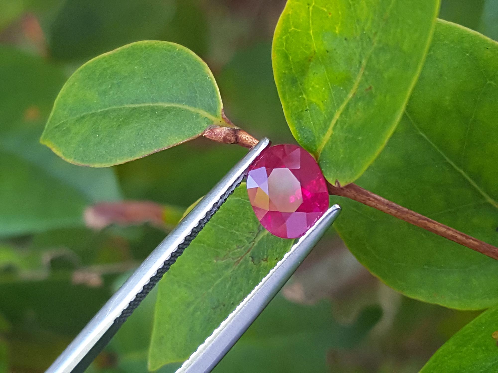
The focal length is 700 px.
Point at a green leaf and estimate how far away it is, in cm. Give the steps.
Pixel: (132, 105)
Opposite edges: (41, 138), (213, 77)
Apparent span = √((213 - 41)² + (138 - 77)²) = 182 px
Physical span ≈ 1.4 cm
Distance from the camera = focal length · physical span / apparent span = 700 · 1.4 / 182 = 5.4 cm
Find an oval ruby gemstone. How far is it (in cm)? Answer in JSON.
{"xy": [286, 190], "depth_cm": 4.9}
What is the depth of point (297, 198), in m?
0.05
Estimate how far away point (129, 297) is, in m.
0.05
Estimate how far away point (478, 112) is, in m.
0.05
